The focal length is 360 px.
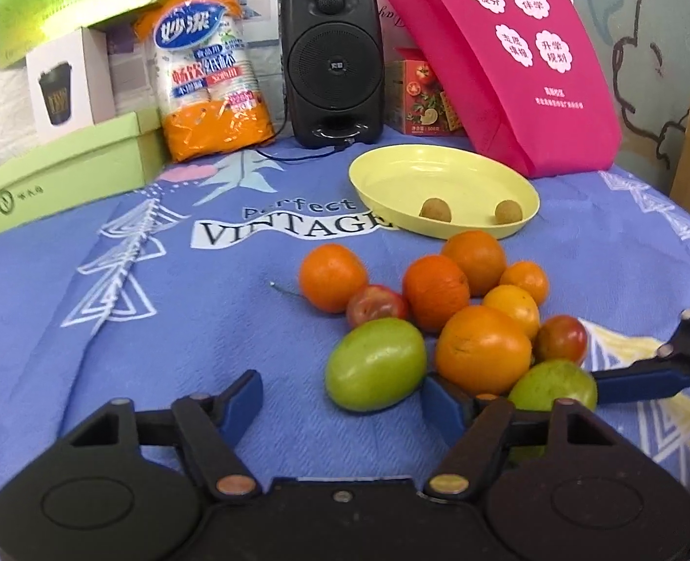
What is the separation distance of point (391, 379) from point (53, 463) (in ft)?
0.399

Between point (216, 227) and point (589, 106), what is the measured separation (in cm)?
54.3

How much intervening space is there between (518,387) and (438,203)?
174 millimetres

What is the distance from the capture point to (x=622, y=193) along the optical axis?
36.5 cm

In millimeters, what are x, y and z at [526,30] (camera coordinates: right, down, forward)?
(268, -370, 391)

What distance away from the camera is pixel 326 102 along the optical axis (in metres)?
0.419

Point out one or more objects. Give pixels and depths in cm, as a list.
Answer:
- cloth (83,339): 18.2 cm

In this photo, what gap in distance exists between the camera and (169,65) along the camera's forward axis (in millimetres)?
375

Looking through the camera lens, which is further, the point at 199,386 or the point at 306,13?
the point at 306,13

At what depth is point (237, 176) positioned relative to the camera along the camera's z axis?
1.264 feet

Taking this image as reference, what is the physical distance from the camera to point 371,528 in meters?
0.048

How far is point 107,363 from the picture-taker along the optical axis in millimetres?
169

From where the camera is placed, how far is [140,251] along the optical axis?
0.263 meters

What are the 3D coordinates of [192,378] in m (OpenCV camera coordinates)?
(-0.076, 0.048, 0.165)

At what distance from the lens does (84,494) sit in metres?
0.045

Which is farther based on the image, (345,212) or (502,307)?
(345,212)

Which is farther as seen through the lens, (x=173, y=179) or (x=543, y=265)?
(x=173, y=179)

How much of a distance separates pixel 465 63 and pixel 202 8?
0.348 meters
